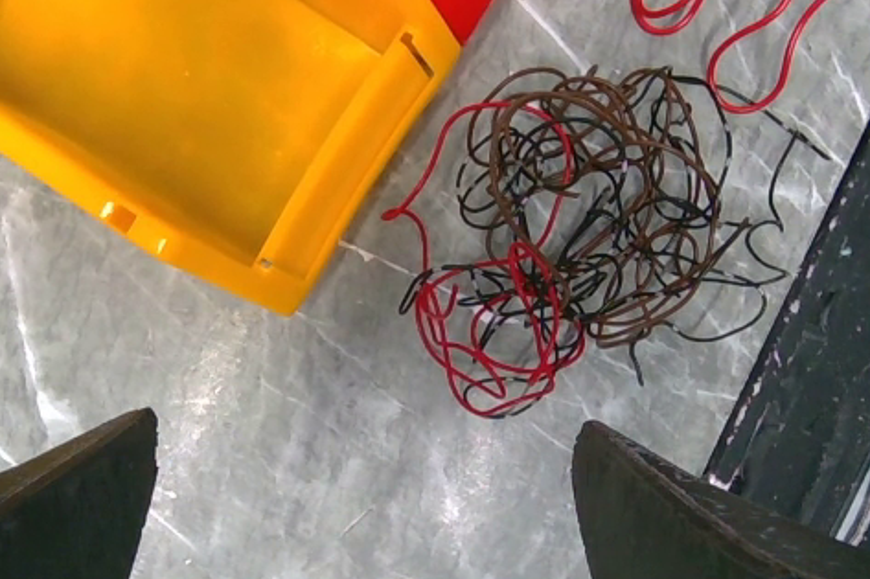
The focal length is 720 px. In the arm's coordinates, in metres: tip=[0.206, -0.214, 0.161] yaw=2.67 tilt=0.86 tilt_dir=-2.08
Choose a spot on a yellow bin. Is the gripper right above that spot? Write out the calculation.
Yellow bin: pixel (212, 70)
Spot straight below the gripper: (365, 379)
Offset right in the picture ≈ -0.063 m
Offset up in the picture ≈ 0.124 m
Picture right, in the arm's axes = (cos(yaw), sin(yaw)) = (cos(2.67), sin(2.67)) = (-0.891, 0.454)
Picture up, in the arm's axes = (-sin(yaw), cos(yaw)) = (-0.454, -0.891)
Move = offset right × picture right + offset up × picture up = -0.063 × (-0.891, 0.454) + 0.124 × (-0.454, -0.891) = (0.000, -0.139) m
Target = tip + move = (0.206, -0.214) + (0.000, -0.139) = (0.206, -0.353) m
Length of the move = √(0.000² + (-0.139)²) = 0.139 m
Lined up (within 0.02 m)? 0.139 ≥ 0.02, so no
